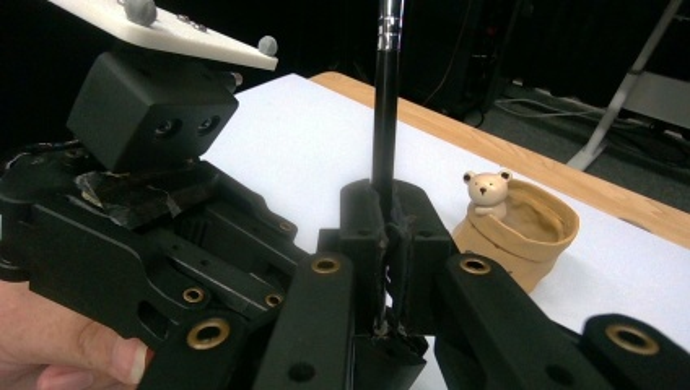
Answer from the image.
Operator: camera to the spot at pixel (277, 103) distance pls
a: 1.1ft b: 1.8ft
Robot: b
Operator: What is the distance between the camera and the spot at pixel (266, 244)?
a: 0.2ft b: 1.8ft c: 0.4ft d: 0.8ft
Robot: c
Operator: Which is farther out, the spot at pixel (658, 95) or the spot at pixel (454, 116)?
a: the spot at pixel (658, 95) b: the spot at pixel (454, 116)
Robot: b
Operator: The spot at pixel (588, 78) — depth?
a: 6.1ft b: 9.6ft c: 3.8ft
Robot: a
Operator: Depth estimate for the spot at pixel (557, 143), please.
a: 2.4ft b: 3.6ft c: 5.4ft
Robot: c
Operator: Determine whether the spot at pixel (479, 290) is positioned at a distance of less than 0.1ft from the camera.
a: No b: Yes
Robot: a
